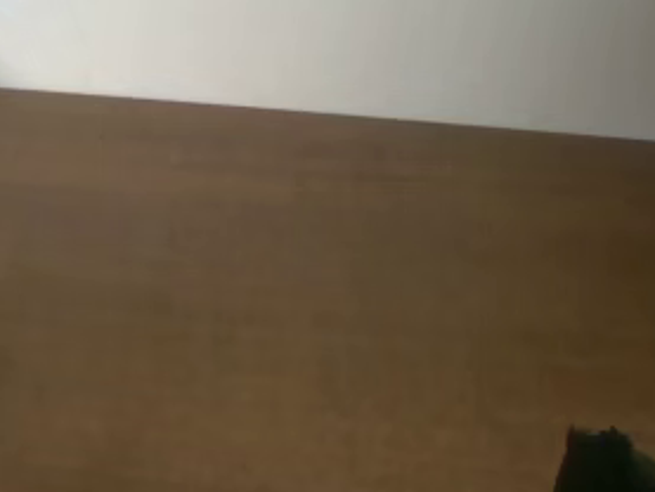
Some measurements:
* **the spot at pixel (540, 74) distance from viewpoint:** 64.6 cm
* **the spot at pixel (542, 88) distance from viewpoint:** 65.3 cm
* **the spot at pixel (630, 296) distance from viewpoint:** 48.1 cm
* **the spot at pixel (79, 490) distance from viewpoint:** 28.8 cm
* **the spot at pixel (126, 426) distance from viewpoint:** 32.0 cm
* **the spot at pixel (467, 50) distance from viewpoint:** 62.6 cm
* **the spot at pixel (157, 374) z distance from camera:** 34.9 cm
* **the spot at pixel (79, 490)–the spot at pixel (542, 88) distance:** 50.1 cm
